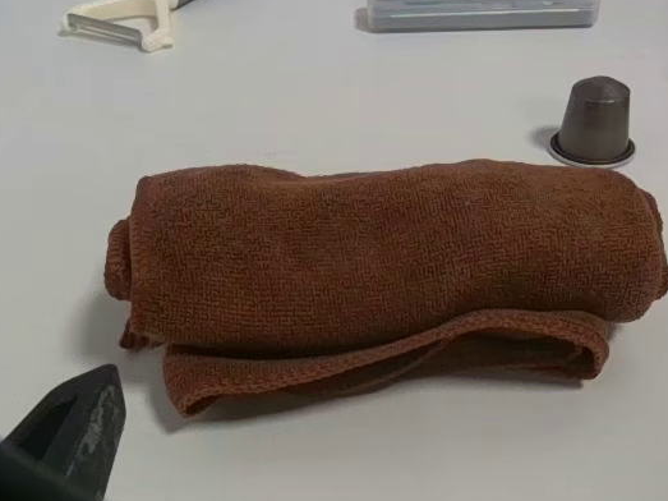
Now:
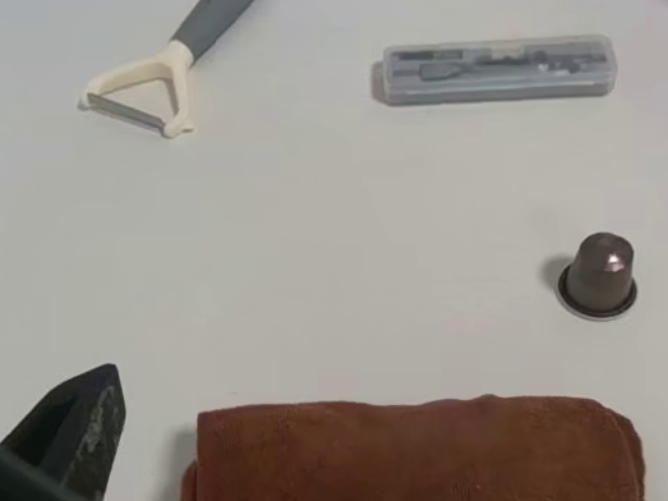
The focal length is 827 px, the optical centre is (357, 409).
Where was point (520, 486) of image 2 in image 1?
[517, 216]
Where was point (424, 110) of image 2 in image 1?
[408, 37]
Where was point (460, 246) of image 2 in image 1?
[444, 121]
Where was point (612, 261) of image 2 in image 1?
[608, 95]
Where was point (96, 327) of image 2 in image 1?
[46, 179]
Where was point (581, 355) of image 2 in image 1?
hidden
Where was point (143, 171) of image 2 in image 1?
[117, 75]
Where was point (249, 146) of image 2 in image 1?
[228, 59]
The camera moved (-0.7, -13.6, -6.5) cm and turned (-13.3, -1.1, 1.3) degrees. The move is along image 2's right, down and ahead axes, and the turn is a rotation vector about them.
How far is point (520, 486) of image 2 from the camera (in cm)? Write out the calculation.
Match in image 1: (517, 216)
Lens distortion: small
Without the rotation = (517, 216) rotated by (13.3, 1.1, -1.3) degrees = (541, -8)
Shift in y = -8 - 486 = -494 px
Pixels from centre = -8 - 409 = -417 px
Depth = (focal length * move down - pixels from centre * move ahead) / shift = (827 * (-13.6) - (-417) * (-6.5)) / (-494) = (-11247.2 - 2710.5) / (-494) = -13957.7 / (-494) = 28.3 cm
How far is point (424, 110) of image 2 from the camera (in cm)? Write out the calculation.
Match in image 1: (408, 37)
Lens distortion: small
Without the rotation = (408, 37) rotated by (13.3, 1.1, -1.3) degrees = (421, -228)
Shift in y = -228 - 110 = -338 px
Pixels from centre = -228 - 409 = -637 px
Depth = (focal length * move down - pixels from centre * move ahead) / shift = (827 * (-13.6) - (-637) * (-6.5)) / (-338) = (-11247.2 - 4140.5) / (-338) = -15387.7 / (-338) = 45.5 cm
